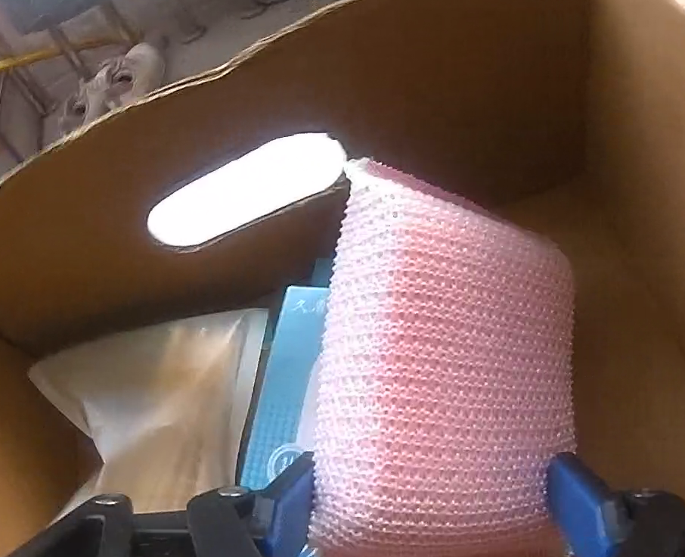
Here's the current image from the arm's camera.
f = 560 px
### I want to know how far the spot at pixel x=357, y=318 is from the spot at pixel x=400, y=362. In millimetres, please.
14 mm

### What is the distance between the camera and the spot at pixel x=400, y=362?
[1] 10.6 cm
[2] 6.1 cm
[1] 10.6 cm

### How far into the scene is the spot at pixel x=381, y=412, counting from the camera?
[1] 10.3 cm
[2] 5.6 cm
[1] 10.3 cm

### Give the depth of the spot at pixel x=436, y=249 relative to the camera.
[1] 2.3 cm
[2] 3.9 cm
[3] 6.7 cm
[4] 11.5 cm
[4] 11.5 cm

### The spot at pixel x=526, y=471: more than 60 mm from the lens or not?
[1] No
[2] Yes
[2] Yes

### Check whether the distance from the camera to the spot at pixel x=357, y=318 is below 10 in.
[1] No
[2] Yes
[2] Yes

